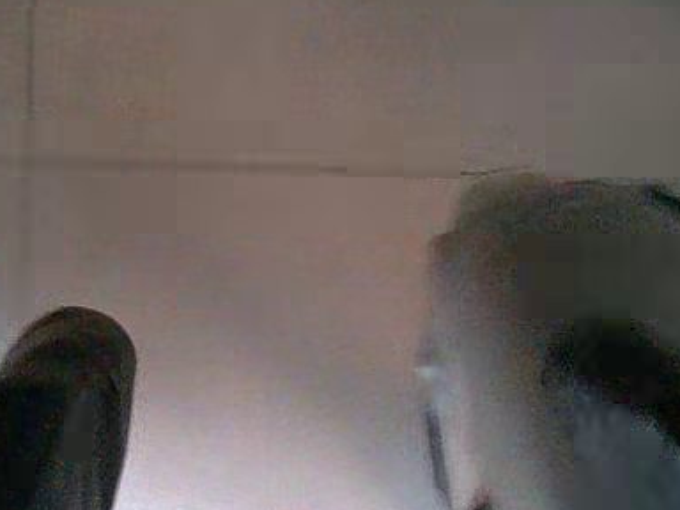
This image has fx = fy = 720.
Q1. Estimate the camera's range to the point at [32, 461].
A1. approx. 0.062 m

Q2. Estimate the camera's range to the point at [363, 417].
A2. approx. 0.533 m

Q3. Estimate the camera's range to the point at [163, 154].
A3. approx. 0.550 m

Q4. Estimate the camera's range to the point at [355, 234].
A4. approx. 0.536 m

Q5. Estimate the camera's range to the point at [337, 220].
A5. approx. 0.537 m

Q6. Estimate the camera's range to the point at [131, 172].
A6. approx. 0.551 m

